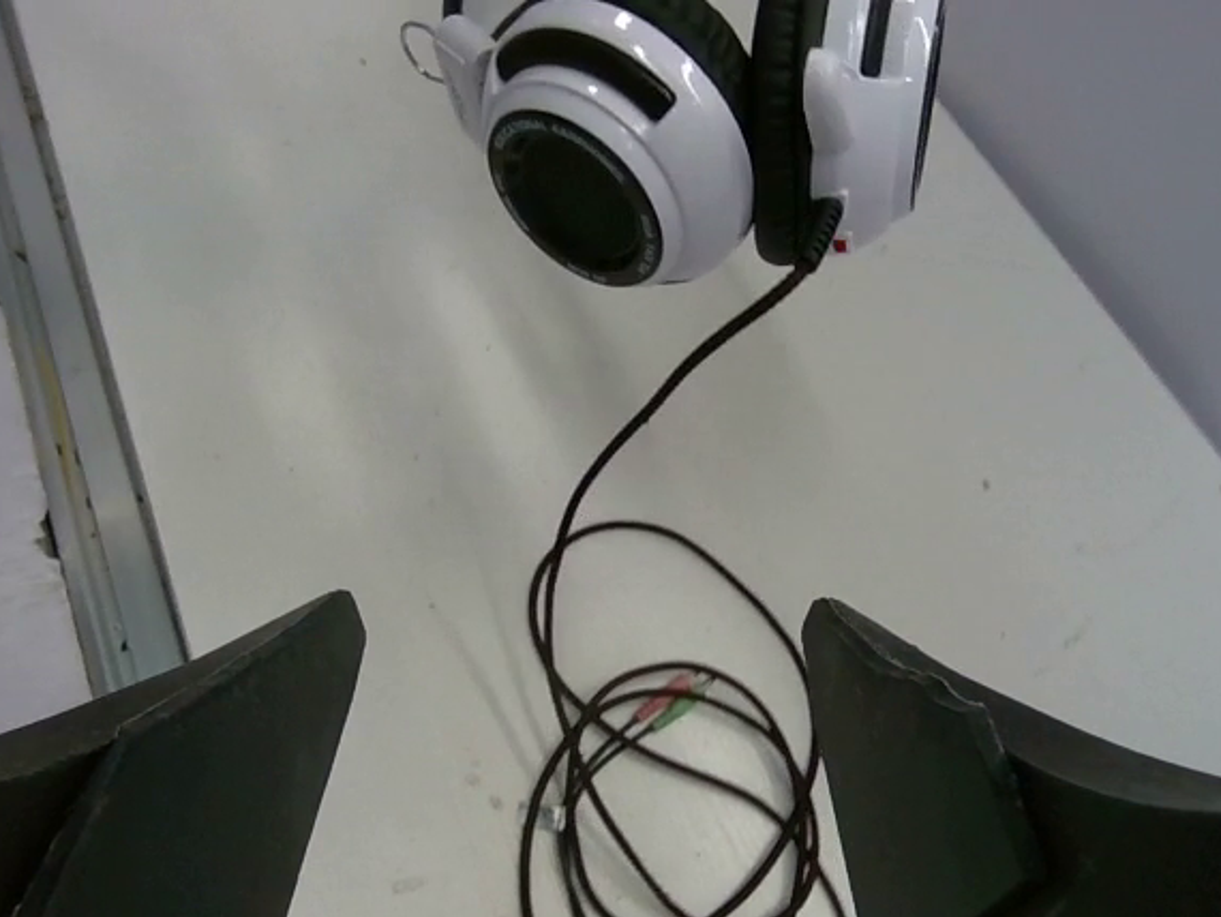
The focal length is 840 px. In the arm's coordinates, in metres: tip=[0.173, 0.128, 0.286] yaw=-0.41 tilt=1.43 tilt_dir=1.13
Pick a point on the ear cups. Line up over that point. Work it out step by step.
Ear cups: pixel (615, 148)
Where the gripper would land: (449, 861)
Offset right in the picture ~ 0.008 m
Offset up in the picture ~ 0.151 m
Picture right, in the arm's axes = (cos(yaw), sin(yaw)) = (cos(-0.41), sin(-0.41)) = (0.917, -0.399)
Picture up, in the arm's axes = (-sin(yaw), cos(yaw)) = (0.399, 0.917)
Move = offset right * picture right + offset up * picture up = 0.008 * (0.917, -0.399) + 0.151 * (0.399, 0.917) = (0.068, 0.135) m
Goal = tip + move = (0.173, 0.128) + (0.068, 0.135) = (0.241, 0.263) m
Distance to move = sqrt(0.068**2 + 0.135**2) = 0.151 m
Already lined up (within 0.02 m)? 0.151 >= 0.02, so no
